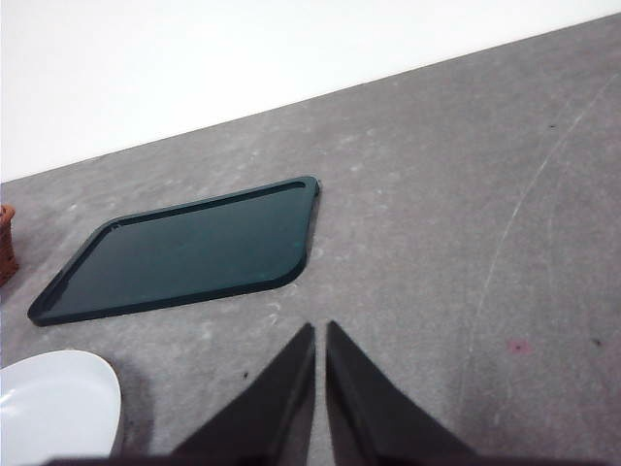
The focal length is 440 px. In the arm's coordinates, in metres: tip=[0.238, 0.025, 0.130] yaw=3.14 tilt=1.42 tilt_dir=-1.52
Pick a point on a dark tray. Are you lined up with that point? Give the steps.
Dark tray: pixel (184, 250)
Spot straight below the gripper: below the picture
Offset right in the picture: about -0.164 m
Offset up in the picture: about 0.256 m
Picture right, in the arm's axes = (cos(yaw), sin(yaw)) = (cos(3.14), sin(3.14)) = (-1.000, 0.002)
Picture up, in the arm's axes = (-sin(yaw), cos(yaw)) = (-0.002, -1.000)
Move = offset right * picture right + offset up * picture up = -0.164 * (-1.000, 0.002) + 0.256 * (-0.002, -1.000) = (0.163, -0.256) m
Goal = tip + move = (0.238, 0.025) + (0.163, -0.256) = (0.401, -0.231) m
Distance to move = sqrt(0.163^2 + (-0.256)^2) = 0.303 m
Lined up (within 0.02 m)? 0.303 >= 0.02, so no
